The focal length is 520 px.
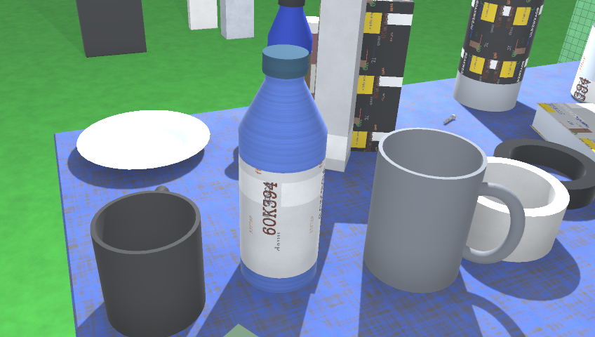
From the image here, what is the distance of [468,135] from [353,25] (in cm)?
25.3

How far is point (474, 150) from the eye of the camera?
39.7 centimetres

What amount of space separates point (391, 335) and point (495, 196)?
0.125 metres

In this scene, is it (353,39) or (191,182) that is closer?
(353,39)

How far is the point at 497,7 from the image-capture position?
653mm

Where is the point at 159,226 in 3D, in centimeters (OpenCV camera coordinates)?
(-10.4, 4.4, 39.0)

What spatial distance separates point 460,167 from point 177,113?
0.357 metres

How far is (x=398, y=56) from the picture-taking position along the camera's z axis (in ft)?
1.780

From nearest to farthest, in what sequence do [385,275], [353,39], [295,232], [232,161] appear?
[295,232] < [385,275] < [353,39] < [232,161]

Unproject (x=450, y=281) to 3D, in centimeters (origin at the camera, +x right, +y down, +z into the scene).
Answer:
(12.2, 8.9, 41.2)

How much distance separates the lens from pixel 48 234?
164.6 cm

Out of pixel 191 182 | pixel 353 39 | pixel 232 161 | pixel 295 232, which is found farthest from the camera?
pixel 232 161

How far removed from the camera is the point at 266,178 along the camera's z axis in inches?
13.70

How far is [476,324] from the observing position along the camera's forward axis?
1.246 feet

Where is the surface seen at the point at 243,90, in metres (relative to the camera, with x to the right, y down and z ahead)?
(-0.287, -0.413, 2.739)

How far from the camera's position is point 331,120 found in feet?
1.745

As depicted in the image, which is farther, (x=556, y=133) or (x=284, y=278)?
(x=556, y=133)

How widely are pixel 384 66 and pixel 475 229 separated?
201 mm

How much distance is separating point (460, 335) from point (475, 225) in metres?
0.106

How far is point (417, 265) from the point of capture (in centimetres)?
39.2

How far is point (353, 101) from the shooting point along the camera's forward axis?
533 millimetres

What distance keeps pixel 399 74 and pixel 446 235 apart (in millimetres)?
229

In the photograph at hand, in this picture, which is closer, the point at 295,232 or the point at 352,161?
the point at 295,232
